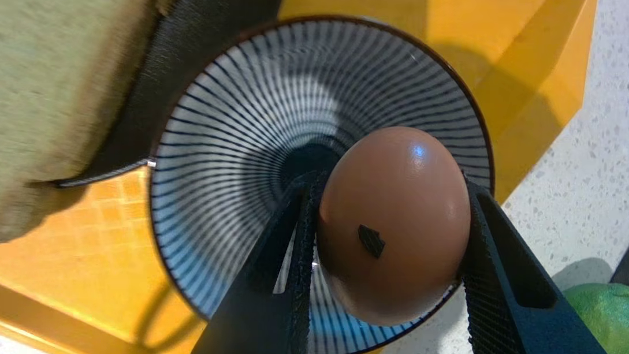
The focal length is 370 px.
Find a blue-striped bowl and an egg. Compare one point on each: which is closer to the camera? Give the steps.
Blue-striped bowl: at (326, 79), depth ~ 13.6 cm
Egg: at (395, 210), depth ~ 8.8 cm
Compare the depths: 8.8 < 13.6
Closer to the camera: egg
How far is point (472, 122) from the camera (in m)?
0.132
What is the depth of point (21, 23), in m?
0.117
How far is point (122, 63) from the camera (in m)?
0.128
